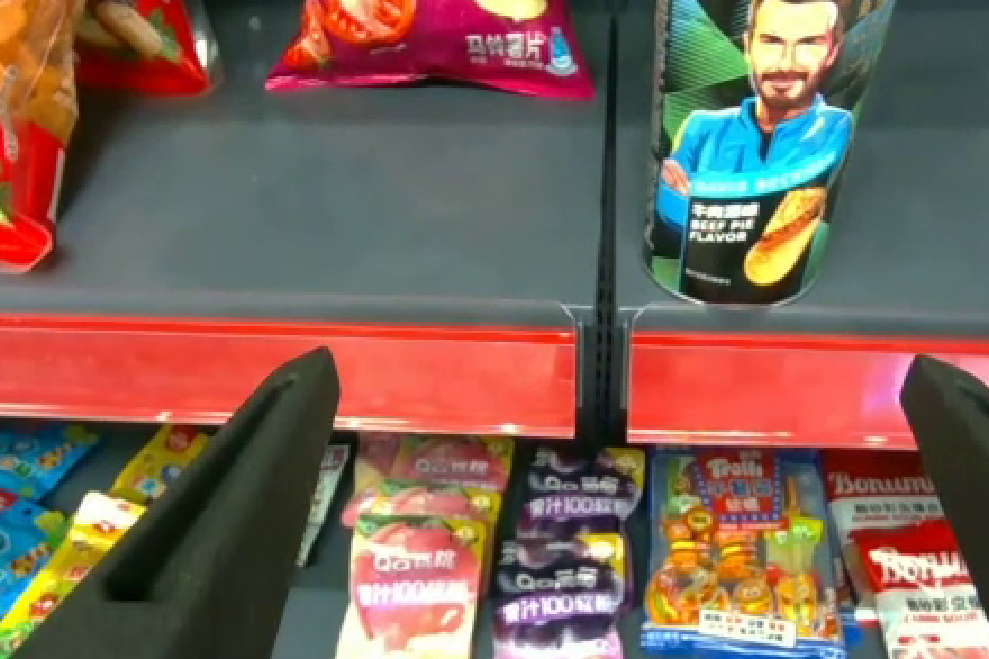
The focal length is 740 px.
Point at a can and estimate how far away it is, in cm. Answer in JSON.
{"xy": [767, 57], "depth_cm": 19.1}
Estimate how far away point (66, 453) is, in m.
0.76
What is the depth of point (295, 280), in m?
0.27
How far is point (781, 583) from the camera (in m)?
0.59
